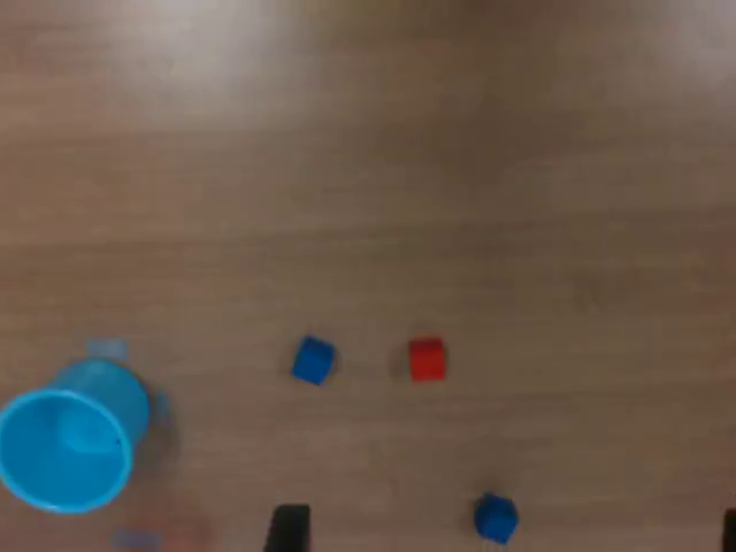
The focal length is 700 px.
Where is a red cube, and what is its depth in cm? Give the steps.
Location: (428, 361)
Edges: (427, 338), (427, 381)
Span in pixels = 381 - 338 = 43 px
Physical span ≈ 3.3 cm
Depth = focal length * physical span / span in pixels = 700 * 3.3 / 43 = 53.7 cm
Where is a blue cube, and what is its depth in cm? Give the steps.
Location: (313, 365)
Edges: (306, 381), (321, 340)
Span in pixels = sqrt((321 - 306)^2 + (381 - 340)^2) = 44 px
Physical span ≈ 3.5 cm
Depth = focal length * physical span / span in pixels = 700 * 3.5 / 44 = 55.7 cm
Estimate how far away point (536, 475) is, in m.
0.59
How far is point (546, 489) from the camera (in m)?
0.59
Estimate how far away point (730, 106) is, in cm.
50.3
